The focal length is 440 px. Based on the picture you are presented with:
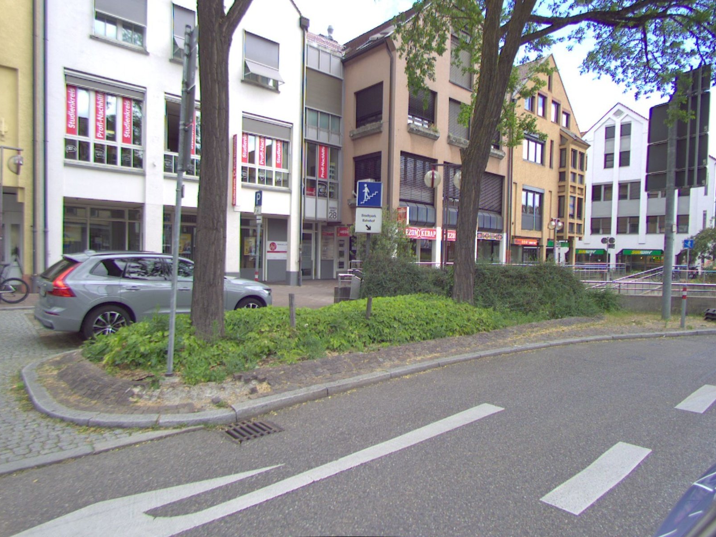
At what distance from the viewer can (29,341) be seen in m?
7.88

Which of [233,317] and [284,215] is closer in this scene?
[233,317]

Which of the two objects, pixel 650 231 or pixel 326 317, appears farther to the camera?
pixel 650 231

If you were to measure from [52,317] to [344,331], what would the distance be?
4959mm

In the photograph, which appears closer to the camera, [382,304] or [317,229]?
[382,304]

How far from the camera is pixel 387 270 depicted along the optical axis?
1250cm

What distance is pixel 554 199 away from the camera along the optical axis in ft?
103

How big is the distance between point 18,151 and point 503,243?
24136 millimetres

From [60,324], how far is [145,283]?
148cm

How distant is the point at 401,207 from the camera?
2072 cm

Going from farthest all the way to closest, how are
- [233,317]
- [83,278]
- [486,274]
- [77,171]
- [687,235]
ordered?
[687,235], [77,171], [486,274], [83,278], [233,317]

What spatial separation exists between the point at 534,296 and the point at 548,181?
71.8ft

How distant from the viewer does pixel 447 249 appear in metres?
13.0

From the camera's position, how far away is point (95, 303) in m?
7.64

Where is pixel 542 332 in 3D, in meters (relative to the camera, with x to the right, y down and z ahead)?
(3.63, 1.21, 8.84)

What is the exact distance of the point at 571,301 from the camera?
11517mm

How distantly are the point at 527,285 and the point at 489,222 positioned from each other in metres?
14.8

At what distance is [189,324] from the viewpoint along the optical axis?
6.00 meters

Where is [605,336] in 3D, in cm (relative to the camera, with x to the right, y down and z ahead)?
(491, 129, 890)

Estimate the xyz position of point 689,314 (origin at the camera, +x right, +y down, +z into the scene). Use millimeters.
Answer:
(9228, 1241, 12530)

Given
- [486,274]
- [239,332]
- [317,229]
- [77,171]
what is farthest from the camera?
[317,229]

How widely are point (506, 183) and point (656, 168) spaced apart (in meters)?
15.2

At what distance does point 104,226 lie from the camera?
20879 millimetres
